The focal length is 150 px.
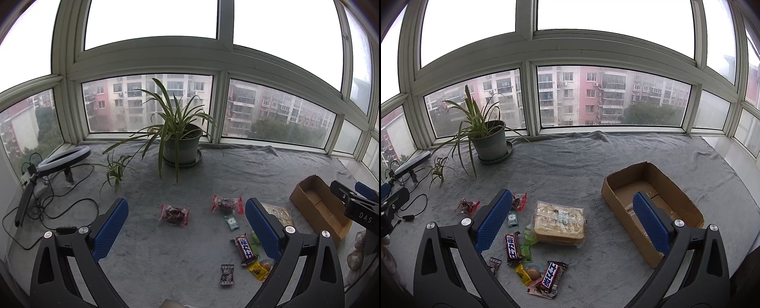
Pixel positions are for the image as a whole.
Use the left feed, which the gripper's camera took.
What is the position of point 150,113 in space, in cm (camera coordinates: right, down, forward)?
(-16.8, -20.3, 63.2)

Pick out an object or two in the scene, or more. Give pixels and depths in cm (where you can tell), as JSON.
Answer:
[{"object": "small plantlet", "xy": [116, 169], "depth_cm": 41.2}, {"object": "potted spider plant", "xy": [181, 142]}, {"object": "ring light", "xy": [64, 158]}]

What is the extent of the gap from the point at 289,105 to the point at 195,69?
514 millimetres

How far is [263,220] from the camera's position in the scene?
79mm

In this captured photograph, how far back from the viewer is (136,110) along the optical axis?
625 mm

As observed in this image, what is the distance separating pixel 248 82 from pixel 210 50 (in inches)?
8.83

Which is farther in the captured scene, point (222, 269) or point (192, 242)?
point (192, 242)

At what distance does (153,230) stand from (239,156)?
0.454 meters

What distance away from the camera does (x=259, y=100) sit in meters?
0.586

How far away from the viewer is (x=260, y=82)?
0.505 m

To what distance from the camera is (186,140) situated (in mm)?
448

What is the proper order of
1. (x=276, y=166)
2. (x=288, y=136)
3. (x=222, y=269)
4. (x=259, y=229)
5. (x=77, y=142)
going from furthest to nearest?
(x=288, y=136)
(x=77, y=142)
(x=276, y=166)
(x=222, y=269)
(x=259, y=229)

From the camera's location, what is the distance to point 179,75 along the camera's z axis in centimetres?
53.6

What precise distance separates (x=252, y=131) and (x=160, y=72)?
511mm

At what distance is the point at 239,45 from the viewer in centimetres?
45.1

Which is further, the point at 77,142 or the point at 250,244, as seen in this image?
the point at 77,142

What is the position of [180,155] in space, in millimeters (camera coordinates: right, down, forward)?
(-23, -9, 483)

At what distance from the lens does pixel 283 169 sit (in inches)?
20.83
